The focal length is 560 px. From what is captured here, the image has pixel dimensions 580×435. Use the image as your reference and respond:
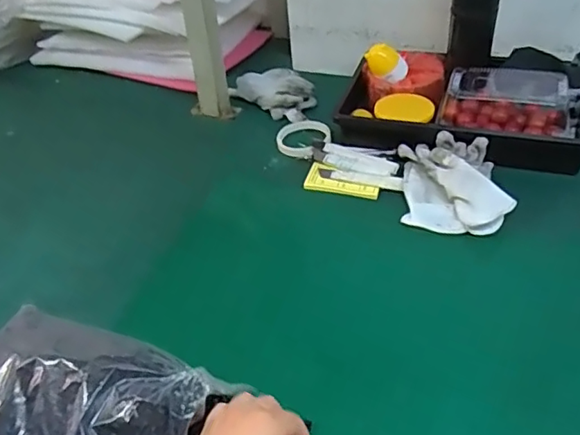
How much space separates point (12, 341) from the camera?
552 mm

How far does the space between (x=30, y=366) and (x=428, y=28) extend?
0.871 m

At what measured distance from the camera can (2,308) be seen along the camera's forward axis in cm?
68.1

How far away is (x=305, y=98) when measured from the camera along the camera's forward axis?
0.980m

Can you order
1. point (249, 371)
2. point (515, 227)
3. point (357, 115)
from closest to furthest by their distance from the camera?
point (249, 371)
point (515, 227)
point (357, 115)

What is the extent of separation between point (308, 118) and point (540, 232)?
43.3 cm

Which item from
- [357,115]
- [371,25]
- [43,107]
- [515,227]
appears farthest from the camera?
[43,107]

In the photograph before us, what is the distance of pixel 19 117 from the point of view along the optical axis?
1.163 m

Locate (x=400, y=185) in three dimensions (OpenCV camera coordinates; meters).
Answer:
(0.156, -0.046, 0.789)

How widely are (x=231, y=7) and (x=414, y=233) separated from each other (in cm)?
66.0

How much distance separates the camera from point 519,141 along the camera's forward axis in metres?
0.771

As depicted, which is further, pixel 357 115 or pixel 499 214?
pixel 357 115

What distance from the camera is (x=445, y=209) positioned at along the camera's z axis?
734mm

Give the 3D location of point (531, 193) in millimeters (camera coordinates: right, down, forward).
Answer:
(323, -32, 746)

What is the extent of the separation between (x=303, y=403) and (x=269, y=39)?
94.1 centimetres

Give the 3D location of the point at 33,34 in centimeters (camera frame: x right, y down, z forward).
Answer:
(-57.3, -40.8, 123.9)

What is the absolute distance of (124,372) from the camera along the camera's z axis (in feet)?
1.584

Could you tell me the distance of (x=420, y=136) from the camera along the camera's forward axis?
827 mm

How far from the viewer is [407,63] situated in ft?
3.101

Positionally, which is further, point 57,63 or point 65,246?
point 57,63

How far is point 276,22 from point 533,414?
1.026 meters

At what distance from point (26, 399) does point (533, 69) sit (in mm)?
844

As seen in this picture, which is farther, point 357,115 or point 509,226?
point 357,115
